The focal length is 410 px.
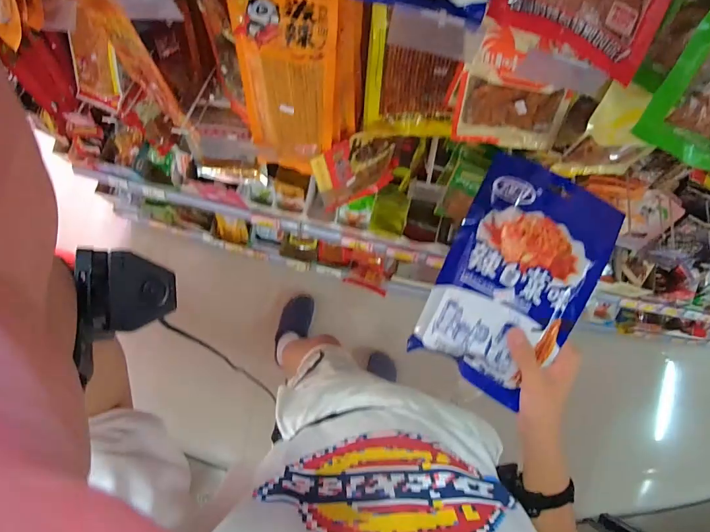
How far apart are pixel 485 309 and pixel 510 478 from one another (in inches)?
9.29

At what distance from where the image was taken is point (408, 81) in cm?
58.7

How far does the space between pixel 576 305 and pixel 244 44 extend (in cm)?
51.3

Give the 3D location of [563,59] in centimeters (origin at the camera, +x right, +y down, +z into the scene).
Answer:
(18.5, -18.0, 29.0)

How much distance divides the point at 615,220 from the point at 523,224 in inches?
4.36

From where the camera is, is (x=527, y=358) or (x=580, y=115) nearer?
(x=527, y=358)

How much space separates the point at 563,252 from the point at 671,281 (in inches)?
37.75

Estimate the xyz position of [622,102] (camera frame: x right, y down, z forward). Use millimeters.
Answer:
(310, -183, 365)

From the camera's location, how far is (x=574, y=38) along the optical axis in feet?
0.976

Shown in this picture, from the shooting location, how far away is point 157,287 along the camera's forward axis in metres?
0.151

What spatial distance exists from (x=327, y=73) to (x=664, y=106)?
0.397 metres

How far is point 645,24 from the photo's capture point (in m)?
0.247

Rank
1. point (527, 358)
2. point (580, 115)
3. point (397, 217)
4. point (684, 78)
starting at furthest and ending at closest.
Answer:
1. point (397, 217)
2. point (580, 115)
3. point (527, 358)
4. point (684, 78)

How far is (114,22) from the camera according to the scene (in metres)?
0.451

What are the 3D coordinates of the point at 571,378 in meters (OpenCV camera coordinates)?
(0.234, 0.130, 0.388)

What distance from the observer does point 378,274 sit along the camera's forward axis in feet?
4.386

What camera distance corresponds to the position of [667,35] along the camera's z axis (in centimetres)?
24.4

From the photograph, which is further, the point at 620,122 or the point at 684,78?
the point at 620,122

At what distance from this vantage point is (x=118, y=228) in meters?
1.530

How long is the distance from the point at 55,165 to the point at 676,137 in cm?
195.5

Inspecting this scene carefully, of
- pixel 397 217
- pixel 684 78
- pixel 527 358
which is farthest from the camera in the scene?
pixel 397 217

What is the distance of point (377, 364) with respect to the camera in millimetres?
1427
